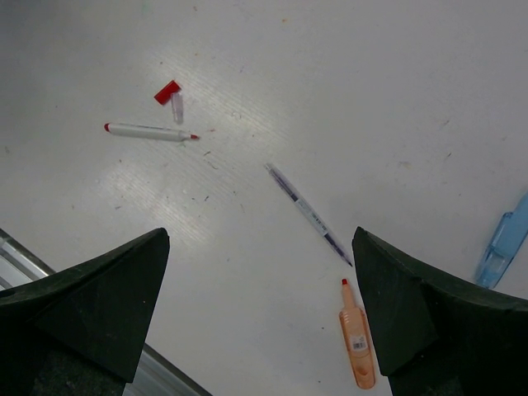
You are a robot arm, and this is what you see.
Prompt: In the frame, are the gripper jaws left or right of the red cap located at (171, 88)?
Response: Right.

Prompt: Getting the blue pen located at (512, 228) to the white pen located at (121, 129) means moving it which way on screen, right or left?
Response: Left.

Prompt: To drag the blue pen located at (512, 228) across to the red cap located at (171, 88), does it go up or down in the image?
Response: Up.

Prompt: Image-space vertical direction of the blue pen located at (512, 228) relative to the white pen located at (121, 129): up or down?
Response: Down.

